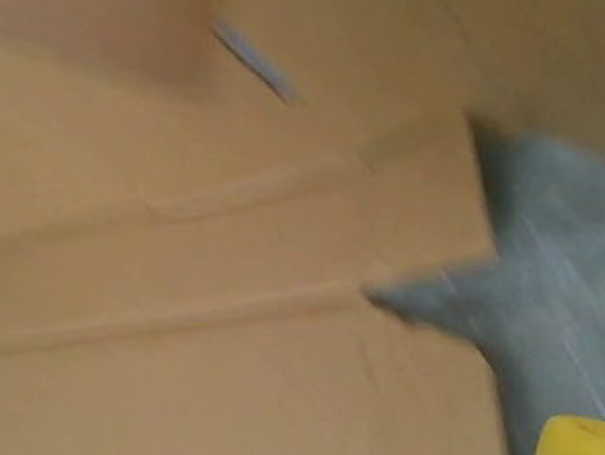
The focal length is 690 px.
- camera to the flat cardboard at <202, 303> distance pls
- 0.271 metres
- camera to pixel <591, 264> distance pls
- 0.206 metres
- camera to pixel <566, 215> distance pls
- 0.212 metres
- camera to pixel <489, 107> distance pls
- 0.212 metres
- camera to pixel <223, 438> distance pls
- 0.254 metres
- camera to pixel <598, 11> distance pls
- 0.154 metres
